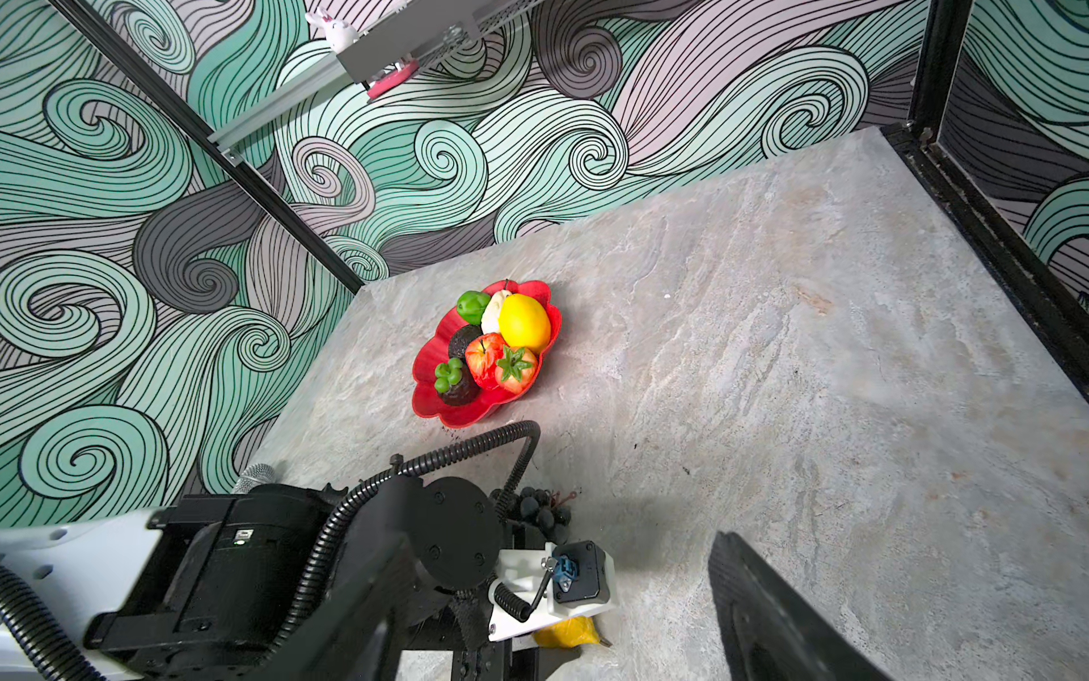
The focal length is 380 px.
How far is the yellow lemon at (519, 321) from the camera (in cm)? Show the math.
True span ≈ 7.4 cm
Edge pixels: (499, 316), (551, 329)
Span in the image = √((551 − 499)² + (329 − 316)²) = 54 px
Depth = focal length × true span / span in the image = 380 × 7.4 / 54 = 52.1 cm
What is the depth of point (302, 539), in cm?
21.3
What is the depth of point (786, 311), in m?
0.446
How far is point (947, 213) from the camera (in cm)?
43.8
